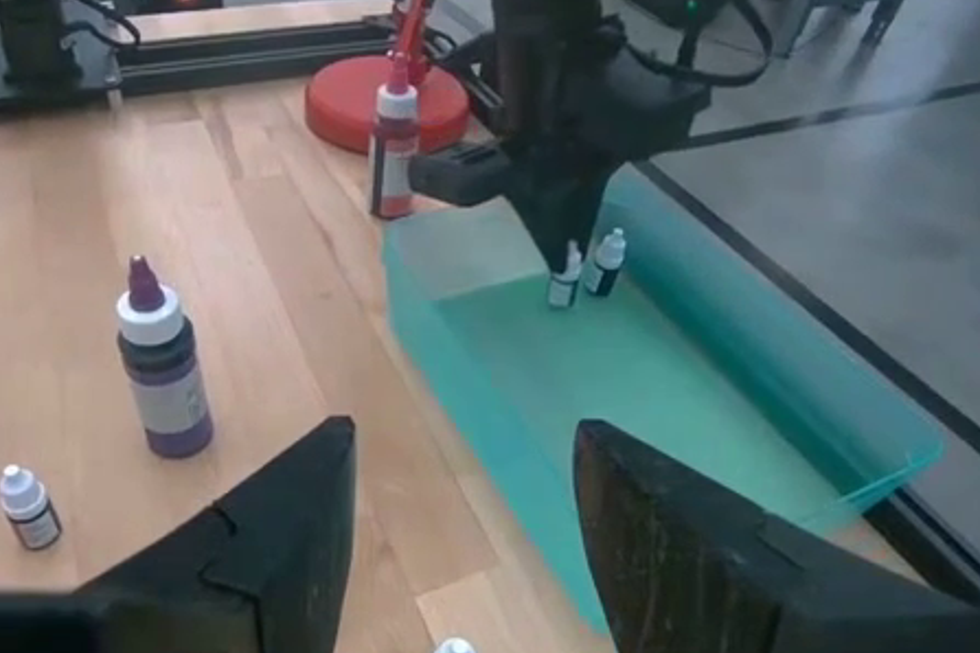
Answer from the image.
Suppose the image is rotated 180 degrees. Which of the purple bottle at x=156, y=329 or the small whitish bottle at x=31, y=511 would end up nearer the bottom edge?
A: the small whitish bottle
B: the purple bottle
B: the purple bottle
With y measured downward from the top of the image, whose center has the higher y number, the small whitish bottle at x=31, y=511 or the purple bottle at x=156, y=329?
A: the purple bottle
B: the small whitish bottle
B: the small whitish bottle
